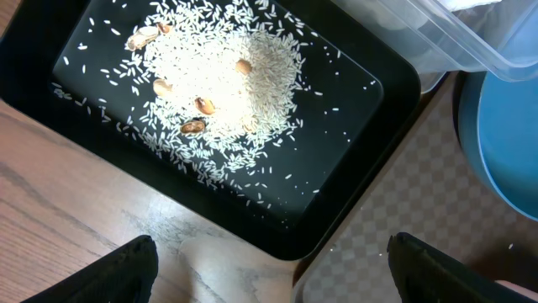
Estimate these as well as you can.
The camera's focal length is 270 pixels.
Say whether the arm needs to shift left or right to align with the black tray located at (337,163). Right, judging by the image.
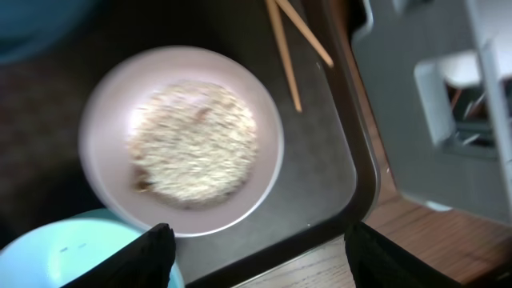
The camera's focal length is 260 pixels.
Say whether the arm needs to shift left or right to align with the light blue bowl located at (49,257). Left, judging by the image.
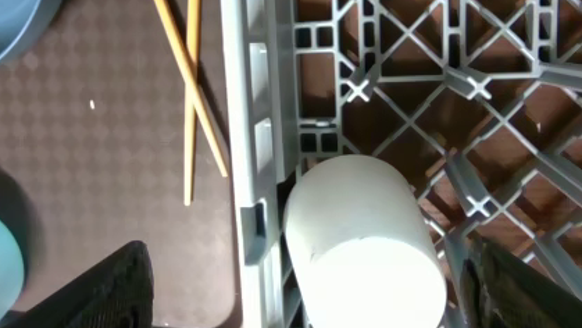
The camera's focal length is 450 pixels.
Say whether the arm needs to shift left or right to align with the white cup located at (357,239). Right, judging by the image.
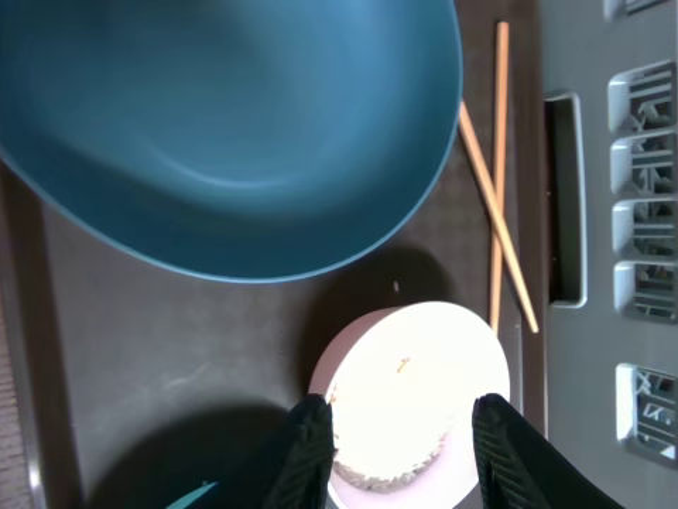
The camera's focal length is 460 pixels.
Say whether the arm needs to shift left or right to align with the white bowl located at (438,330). Right, judging by the image.
